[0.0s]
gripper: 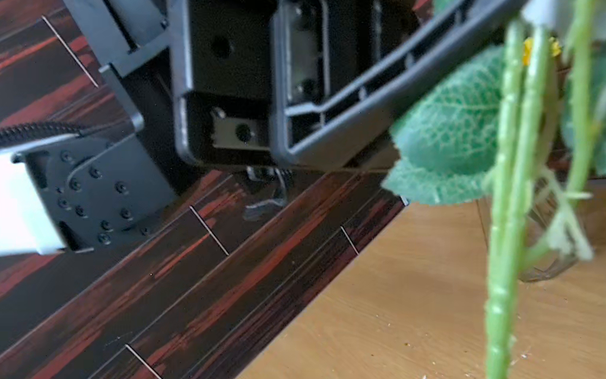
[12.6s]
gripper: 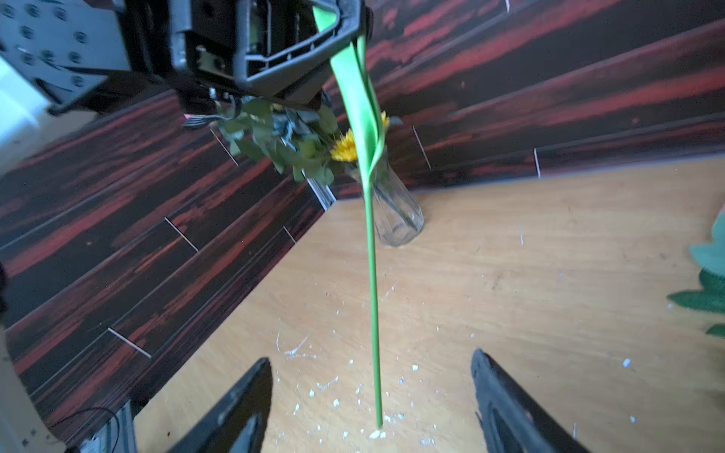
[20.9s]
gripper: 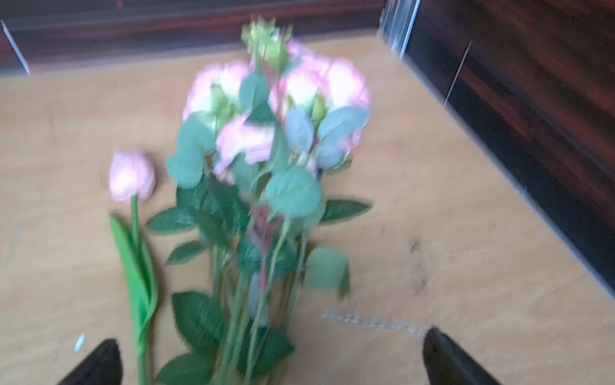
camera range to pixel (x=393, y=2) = 485 mm.
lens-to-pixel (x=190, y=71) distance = 397 mm.
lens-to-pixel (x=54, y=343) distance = 206 mm.
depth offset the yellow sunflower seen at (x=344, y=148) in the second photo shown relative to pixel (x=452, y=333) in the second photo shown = 117 mm.
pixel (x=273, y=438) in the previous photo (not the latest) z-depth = 345 mm.
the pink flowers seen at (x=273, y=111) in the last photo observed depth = 238 mm.
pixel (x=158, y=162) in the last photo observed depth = 304 mm.
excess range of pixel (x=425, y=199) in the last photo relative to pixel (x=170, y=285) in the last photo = 75 mm.
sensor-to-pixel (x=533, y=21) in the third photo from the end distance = 89 mm.
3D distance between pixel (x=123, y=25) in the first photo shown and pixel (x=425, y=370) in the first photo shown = 417 mm.
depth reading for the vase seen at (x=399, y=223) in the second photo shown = 515 mm.
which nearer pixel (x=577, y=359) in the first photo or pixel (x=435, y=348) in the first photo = Pixel (x=577, y=359) in the first photo.
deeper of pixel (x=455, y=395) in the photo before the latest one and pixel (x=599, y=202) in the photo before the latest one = Pixel (x=599, y=202) in the photo before the latest one.
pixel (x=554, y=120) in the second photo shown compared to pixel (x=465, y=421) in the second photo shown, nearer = Pixel (x=465, y=421) in the second photo shown.
